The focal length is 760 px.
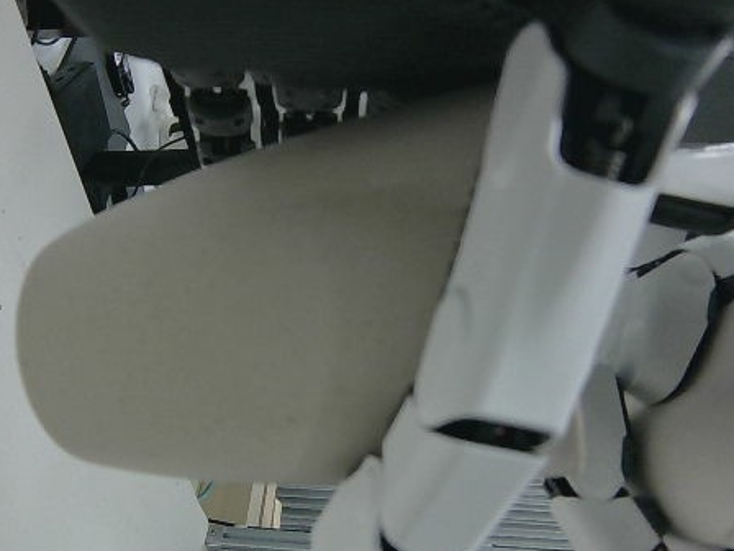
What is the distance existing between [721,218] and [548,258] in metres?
0.118

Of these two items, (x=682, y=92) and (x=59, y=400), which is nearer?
(x=682, y=92)

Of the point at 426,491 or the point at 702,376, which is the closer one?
the point at 426,491

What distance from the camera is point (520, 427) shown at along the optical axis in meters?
0.088

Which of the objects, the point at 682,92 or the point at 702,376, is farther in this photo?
the point at 702,376

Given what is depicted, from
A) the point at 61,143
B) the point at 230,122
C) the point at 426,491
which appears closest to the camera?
the point at 426,491

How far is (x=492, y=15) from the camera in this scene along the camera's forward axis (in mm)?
82

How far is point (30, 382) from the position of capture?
0.405 feet

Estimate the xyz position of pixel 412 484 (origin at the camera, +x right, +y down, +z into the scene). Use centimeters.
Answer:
(0.6, 2.6, 9.5)

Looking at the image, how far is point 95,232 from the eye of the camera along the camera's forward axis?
125 mm

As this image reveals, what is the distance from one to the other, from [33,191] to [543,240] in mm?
632

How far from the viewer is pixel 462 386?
8.6 cm

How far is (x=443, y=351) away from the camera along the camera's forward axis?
0.290ft

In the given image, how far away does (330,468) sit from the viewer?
11.4 cm

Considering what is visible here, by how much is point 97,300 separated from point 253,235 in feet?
0.096

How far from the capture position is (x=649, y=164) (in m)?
0.076

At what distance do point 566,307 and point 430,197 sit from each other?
0.030 m

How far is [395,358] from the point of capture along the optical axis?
0.107m

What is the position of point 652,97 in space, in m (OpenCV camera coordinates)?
(0.026, -0.016, 0.073)

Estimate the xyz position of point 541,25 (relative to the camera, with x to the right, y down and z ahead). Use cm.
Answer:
(1.7, -2.4, 7.5)

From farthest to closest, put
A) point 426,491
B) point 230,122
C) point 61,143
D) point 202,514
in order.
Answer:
point 202,514
point 61,143
point 230,122
point 426,491

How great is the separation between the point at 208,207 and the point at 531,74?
59mm
